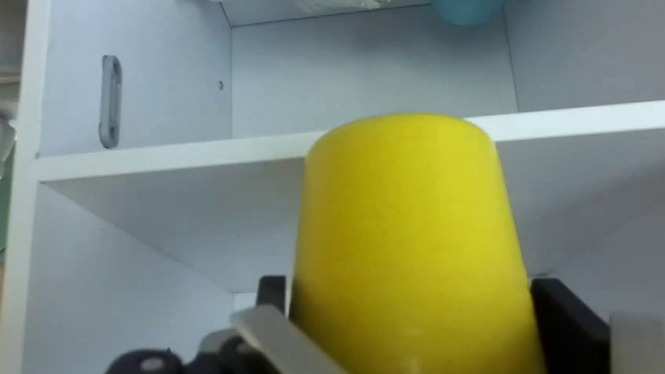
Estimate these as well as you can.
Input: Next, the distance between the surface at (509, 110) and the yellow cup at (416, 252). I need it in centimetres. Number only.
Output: 38
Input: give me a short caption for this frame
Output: A gripper holds an object up in front of white shelves.
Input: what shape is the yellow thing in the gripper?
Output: It's a tapered cylinder, narrower at the top than lower down.
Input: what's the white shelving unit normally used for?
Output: storing things
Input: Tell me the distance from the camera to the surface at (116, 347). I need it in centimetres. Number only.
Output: 24
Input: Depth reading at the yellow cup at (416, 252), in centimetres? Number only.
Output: 14
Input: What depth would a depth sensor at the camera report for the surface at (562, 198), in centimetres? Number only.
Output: 25
